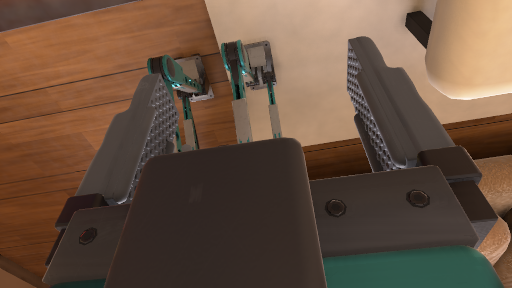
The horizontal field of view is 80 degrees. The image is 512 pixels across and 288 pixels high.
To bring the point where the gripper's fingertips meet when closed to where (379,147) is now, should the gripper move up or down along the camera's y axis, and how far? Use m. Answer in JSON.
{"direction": "down", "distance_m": 0.034}

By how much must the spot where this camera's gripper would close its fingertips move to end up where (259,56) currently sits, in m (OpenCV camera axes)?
(0.014, -0.309, 1.031)

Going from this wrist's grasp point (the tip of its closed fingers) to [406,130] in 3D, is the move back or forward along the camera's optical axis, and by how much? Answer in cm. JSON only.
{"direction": "back", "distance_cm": 6.1}

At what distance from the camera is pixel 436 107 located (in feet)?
4.657

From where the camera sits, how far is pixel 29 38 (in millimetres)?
1146

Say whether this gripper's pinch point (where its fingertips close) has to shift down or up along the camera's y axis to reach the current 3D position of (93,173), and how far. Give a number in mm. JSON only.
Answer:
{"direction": "down", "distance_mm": 43}

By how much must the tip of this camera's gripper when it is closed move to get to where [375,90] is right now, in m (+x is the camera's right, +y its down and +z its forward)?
(0.044, 0.013, -0.045)

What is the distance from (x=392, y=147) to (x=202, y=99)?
129.0cm

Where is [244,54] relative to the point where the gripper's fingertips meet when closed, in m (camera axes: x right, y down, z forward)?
(-0.031, -0.206, 0.655)

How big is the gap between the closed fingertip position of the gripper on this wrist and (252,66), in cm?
108.3

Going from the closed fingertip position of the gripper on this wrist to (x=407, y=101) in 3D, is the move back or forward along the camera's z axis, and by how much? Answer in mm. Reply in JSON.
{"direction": "back", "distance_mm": 53}

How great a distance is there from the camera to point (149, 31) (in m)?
1.141

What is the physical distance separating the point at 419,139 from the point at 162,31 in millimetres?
1203

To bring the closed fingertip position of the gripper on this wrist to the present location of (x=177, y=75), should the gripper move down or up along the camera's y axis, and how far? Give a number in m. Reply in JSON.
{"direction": "up", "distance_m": 0.167}

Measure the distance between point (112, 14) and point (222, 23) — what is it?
39.5cm

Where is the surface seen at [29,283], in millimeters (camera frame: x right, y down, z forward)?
(-1871, 1152, 2508)

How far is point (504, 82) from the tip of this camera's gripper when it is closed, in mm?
910

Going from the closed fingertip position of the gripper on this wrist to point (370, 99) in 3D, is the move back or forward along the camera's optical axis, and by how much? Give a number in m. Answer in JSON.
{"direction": "back", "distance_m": 0.046}

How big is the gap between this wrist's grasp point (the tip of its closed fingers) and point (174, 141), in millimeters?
678

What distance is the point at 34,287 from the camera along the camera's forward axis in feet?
8.210
